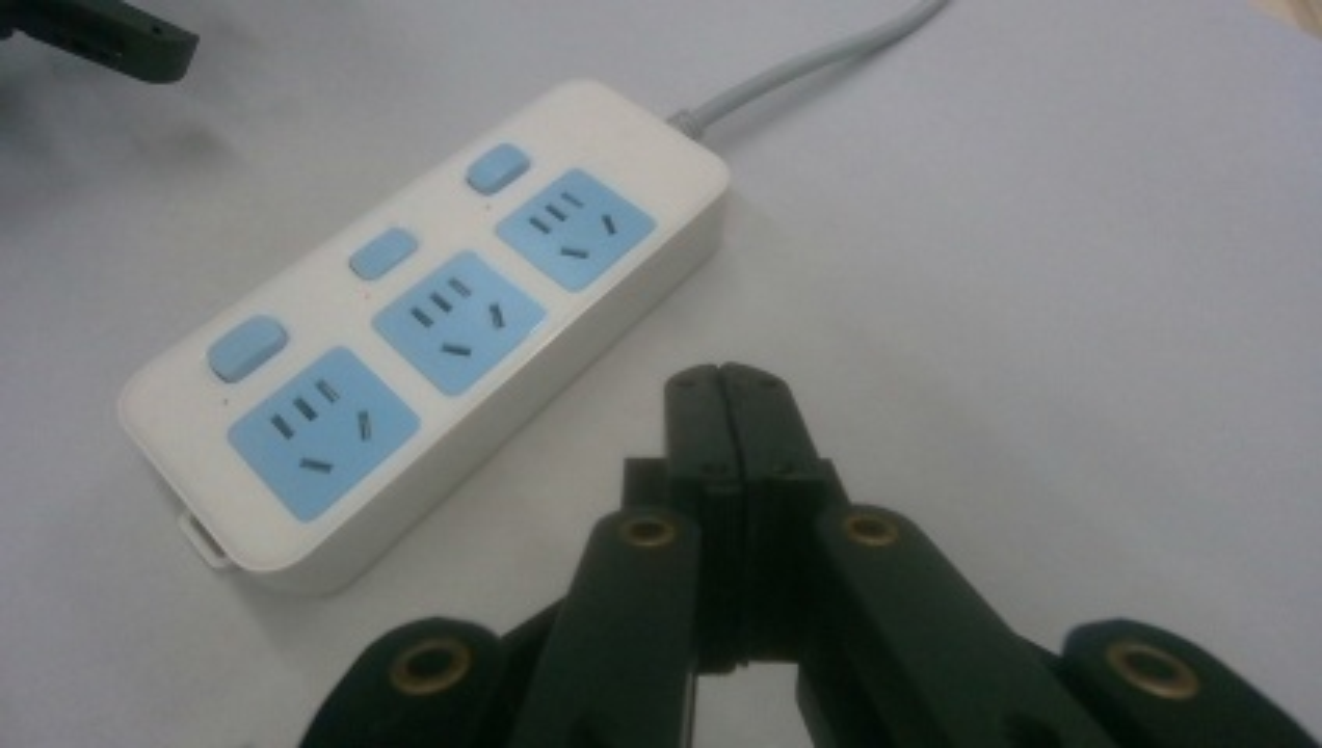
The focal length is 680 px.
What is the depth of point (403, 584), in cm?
17.2
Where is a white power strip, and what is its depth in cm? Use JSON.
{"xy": [328, 406], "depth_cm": 16.3}
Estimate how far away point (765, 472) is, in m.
0.083
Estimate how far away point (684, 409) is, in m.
0.103
